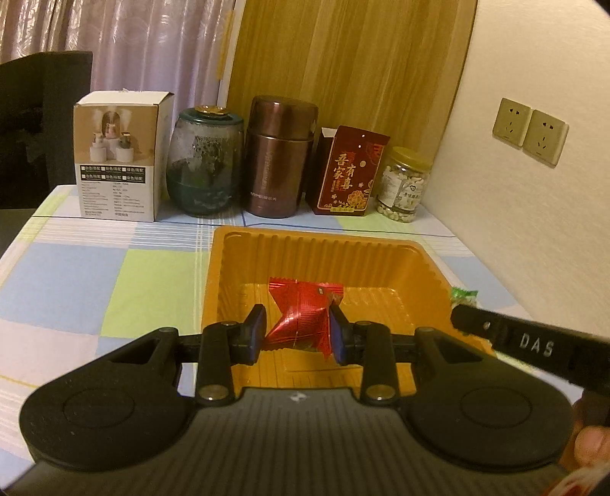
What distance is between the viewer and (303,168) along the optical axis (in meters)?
0.466

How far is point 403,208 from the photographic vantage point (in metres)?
0.553

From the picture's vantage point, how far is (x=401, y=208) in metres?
0.554

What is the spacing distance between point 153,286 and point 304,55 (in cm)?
44.2

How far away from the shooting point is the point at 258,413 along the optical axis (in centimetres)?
5.4

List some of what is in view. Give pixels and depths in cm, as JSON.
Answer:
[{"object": "red foil-wrapped candy", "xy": [301, 315], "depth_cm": 14.1}, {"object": "orange plastic tray", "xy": [324, 244], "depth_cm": 33.8}, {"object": "checked tablecloth", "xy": [95, 275], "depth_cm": 28.1}]

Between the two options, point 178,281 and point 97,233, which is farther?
point 97,233

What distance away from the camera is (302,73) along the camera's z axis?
0.450m

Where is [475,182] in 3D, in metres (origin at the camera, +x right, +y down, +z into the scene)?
(0.387, -0.127, 0.526)

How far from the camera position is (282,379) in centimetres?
24.0

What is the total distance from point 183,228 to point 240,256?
13.6cm

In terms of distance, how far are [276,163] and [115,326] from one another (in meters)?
0.325

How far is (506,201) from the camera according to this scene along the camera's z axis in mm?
448

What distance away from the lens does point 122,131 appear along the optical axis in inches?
12.15

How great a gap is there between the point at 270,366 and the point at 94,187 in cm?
34.9

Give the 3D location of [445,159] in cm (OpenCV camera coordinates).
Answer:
(35.8, -19.9, 60.8)

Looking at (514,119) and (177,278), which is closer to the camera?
(177,278)

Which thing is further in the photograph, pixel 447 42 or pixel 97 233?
pixel 447 42
